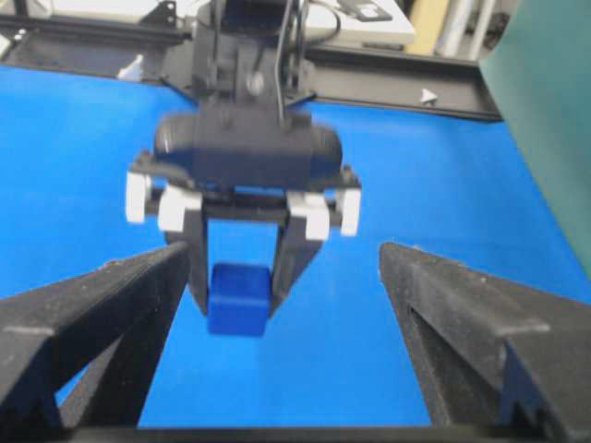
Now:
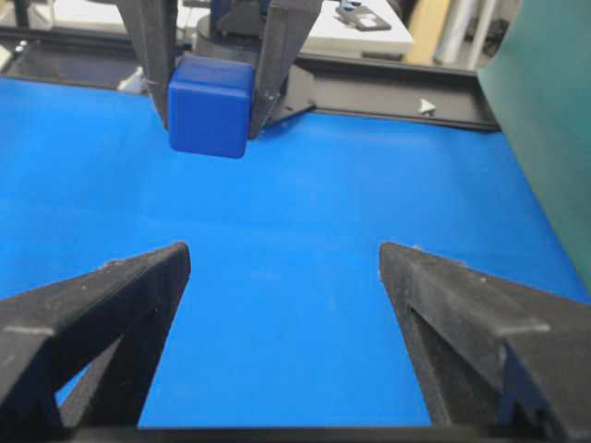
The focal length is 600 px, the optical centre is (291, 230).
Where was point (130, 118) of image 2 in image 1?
[130, 106]
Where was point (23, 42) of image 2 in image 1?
[22, 31]
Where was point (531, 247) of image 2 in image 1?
[532, 237]
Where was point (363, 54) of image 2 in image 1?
[364, 44]
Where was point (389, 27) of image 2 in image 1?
[390, 17]
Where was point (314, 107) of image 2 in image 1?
[314, 96]
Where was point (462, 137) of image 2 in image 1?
[463, 126]
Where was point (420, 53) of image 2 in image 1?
[422, 44]
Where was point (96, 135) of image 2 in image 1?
[96, 123]
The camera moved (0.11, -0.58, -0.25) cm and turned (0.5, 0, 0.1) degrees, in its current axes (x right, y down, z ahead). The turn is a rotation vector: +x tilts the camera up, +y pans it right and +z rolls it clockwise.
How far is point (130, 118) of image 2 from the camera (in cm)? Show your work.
In image 1: (130, 106)
Lens distortion: small
With the camera's turn undone = (130, 106) rotated by (-0.5, 0, -0.1) degrees = (130, 112)
Disparity in y = 112 − 118 = -6 px, too small to triangulate
Estimated depth ≈ 70.9 cm
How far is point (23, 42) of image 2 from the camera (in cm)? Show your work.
In image 1: (22, 31)
Lens distortion: small
With the camera's turn undone = (22, 31) rotated by (-0.5, 0, -0.1) degrees = (22, 37)
Disparity in y = 37 − 42 = -5 px, too small to triangulate
Estimated depth ≈ 80.6 cm
